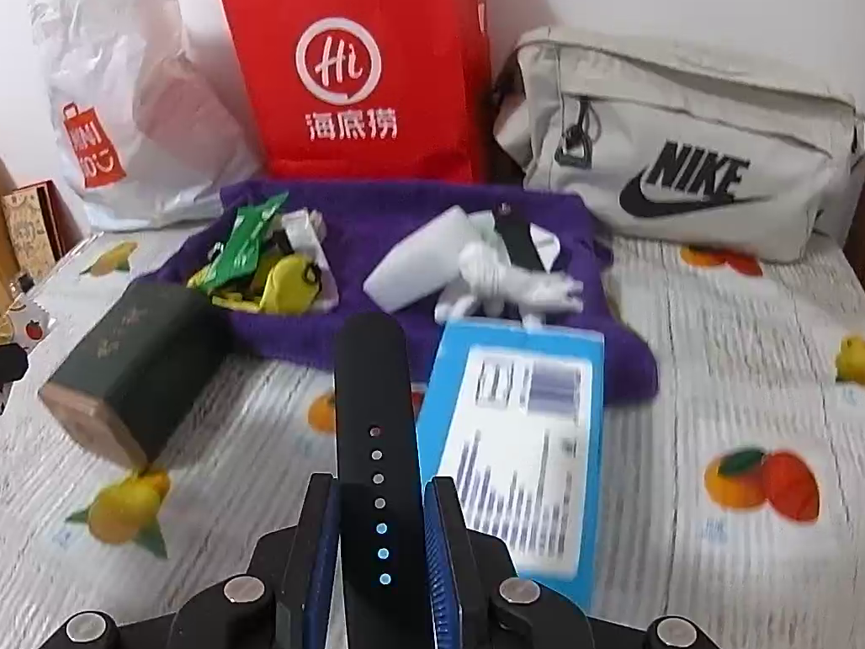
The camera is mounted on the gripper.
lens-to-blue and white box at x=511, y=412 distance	9.2 inches
